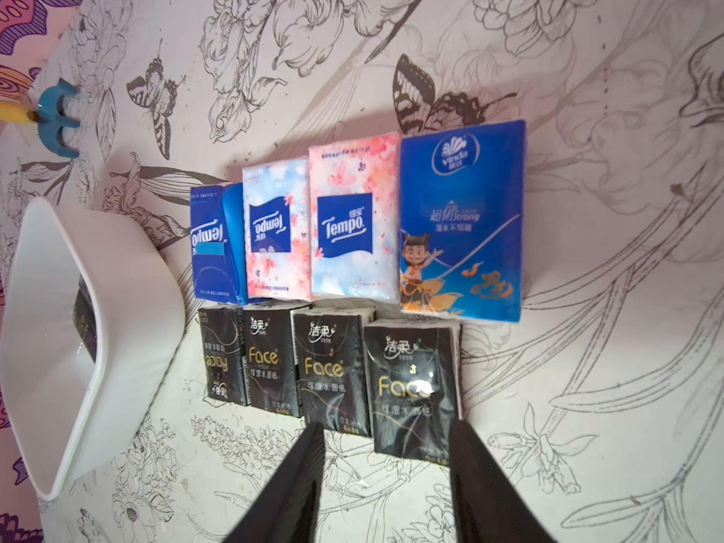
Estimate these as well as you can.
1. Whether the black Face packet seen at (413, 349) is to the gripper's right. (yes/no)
Yes
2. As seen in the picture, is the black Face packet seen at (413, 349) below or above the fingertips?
Above
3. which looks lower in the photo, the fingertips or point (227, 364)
The fingertips
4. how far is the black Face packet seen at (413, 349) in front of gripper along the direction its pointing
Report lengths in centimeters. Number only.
5.2
